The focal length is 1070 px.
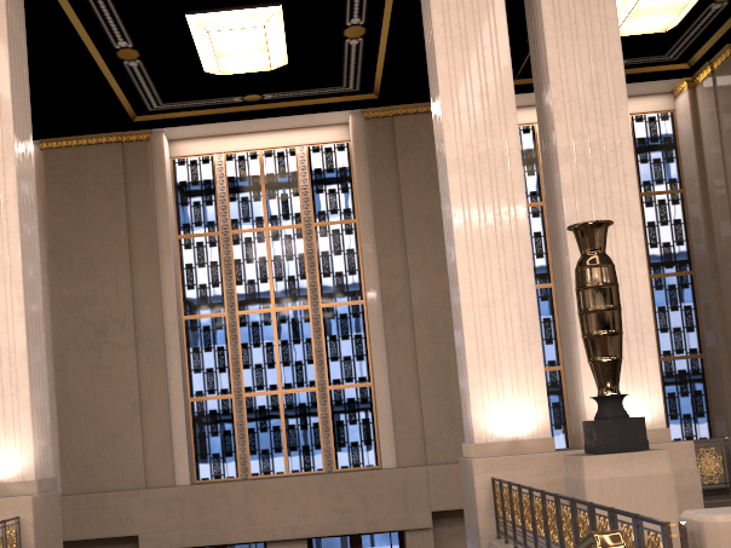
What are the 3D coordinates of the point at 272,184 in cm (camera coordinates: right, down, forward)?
(-153, -146, 1758)

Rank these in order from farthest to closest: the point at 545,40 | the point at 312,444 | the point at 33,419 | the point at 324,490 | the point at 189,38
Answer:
the point at 312,444
the point at 324,490
the point at 189,38
the point at 545,40
the point at 33,419

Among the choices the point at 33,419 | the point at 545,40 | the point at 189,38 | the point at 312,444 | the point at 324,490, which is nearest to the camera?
the point at 33,419

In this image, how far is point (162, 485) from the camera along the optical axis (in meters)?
16.2

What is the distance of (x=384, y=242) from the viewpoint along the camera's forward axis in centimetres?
1687

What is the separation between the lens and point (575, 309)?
9976 mm

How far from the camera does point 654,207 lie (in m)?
17.7

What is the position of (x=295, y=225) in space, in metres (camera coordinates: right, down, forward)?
(-1.14, -0.78, 17.46)

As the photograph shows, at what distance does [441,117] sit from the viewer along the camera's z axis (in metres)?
10.3

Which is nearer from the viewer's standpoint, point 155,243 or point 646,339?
point 646,339

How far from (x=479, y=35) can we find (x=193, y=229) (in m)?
8.23

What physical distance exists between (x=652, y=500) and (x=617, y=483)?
0.29 meters

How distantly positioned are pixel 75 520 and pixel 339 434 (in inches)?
171

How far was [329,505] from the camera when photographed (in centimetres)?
1586

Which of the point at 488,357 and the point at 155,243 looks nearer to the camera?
the point at 488,357

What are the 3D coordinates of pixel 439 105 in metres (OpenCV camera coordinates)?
(0.69, -1.58, 10.28)

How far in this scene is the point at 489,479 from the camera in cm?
944

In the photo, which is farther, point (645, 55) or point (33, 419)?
point (645, 55)

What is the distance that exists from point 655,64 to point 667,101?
1.13 meters

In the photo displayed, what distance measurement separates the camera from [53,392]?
1637 cm

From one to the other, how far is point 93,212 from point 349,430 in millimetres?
5353

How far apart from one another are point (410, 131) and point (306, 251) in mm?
2520

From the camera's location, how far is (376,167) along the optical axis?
671 inches
